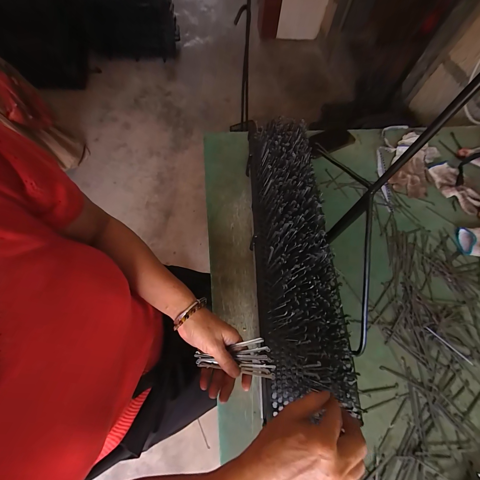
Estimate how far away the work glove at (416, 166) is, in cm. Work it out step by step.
Edge pixels: (419, 134), (398, 192)
Actual span ≈ 18.2 cm
Span in the image = √((419 - 398)² + (192 - 134)²) = 62 px
Focal length ≈ 220 px
Distance = focal length · actual span / span in the image = 220 · 18.2 / 62 = 64.6 cm
